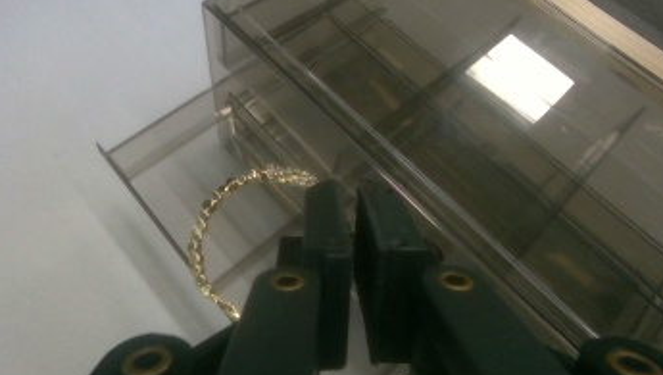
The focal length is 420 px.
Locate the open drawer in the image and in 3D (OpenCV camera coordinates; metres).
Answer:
(154,158), at (-0.106, -0.017, 0.245)

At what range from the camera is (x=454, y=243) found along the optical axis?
0.143 m

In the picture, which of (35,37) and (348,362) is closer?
(348,362)

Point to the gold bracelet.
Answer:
(233, 229)

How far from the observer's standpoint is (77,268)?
0.689 feet

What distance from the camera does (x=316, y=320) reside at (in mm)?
61

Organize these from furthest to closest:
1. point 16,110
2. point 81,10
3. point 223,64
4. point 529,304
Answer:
1. point 81,10
2. point 16,110
3. point 223,64
4. point 529,304

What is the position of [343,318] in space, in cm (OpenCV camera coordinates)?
(0.2, 2.4, 7.6)

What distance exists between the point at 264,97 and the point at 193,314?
0.116 meters

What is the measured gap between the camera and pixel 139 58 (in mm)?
276

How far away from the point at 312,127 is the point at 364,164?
0.028 meters

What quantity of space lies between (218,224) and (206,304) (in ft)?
0.147

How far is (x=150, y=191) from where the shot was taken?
0.236m

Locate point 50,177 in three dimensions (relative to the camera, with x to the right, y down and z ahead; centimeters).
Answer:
(-16.0, -0.6, 22.9)

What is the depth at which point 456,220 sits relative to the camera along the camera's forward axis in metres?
0.141

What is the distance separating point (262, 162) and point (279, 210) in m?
0.033

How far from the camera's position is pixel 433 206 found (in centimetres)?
14.4

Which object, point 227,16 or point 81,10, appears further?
point 81,10

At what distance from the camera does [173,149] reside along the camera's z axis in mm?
250
